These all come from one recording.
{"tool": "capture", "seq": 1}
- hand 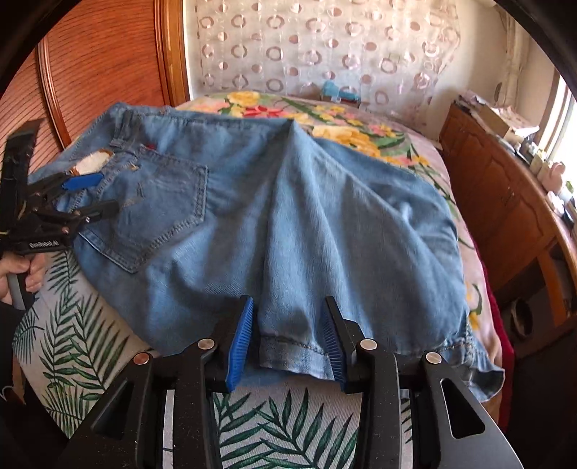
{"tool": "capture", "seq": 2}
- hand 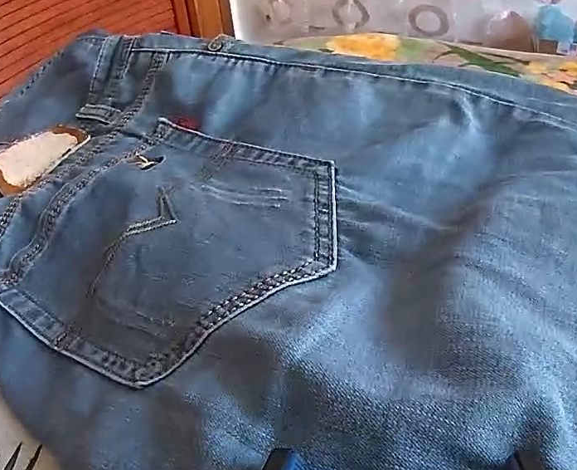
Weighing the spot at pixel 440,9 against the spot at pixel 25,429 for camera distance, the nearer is the spot at pixel 25,429.
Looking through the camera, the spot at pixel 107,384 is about 8.0 inches away.
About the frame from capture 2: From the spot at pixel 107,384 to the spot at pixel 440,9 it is 80.7 inches.
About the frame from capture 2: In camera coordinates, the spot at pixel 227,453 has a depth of 6.2 inches.
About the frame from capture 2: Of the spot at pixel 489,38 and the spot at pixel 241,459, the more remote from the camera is the spot at pixel 489,38.
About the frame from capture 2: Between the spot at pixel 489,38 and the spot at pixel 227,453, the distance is 81.4 inches.
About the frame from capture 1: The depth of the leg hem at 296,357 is 5.0 inches.
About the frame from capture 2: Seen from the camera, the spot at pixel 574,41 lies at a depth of 63.8 inches.
